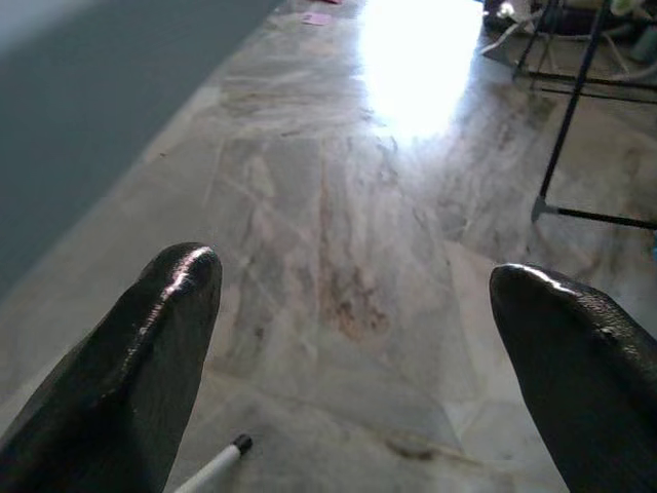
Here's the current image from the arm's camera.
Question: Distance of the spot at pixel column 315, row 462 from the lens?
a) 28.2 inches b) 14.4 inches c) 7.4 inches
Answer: a

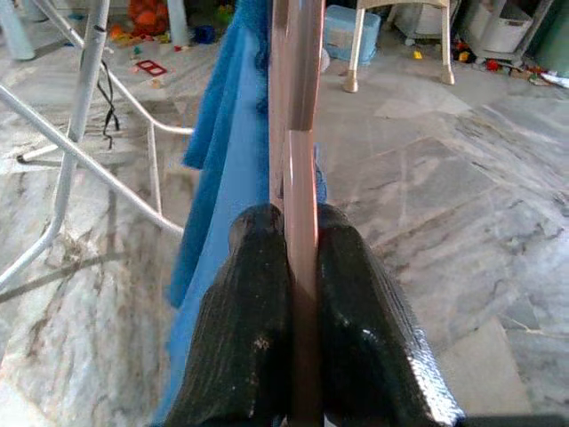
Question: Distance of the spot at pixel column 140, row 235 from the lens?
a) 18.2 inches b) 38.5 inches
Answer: b

